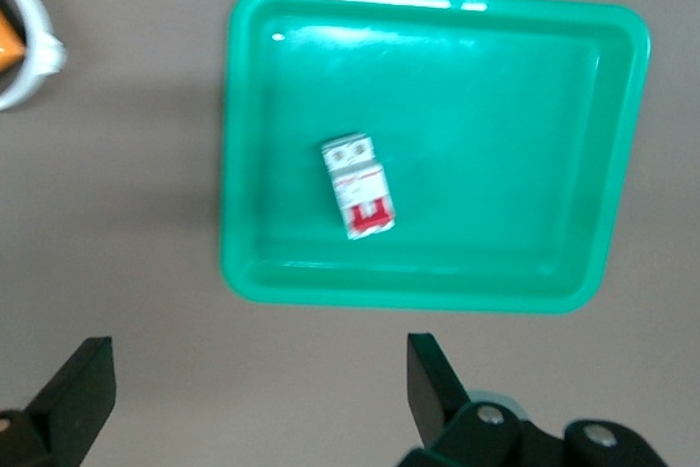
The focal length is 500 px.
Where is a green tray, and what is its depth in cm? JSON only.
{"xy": [612, 173], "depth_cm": 41.0}
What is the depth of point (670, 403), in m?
0.496
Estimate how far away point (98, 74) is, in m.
0.410
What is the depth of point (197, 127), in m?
0.422
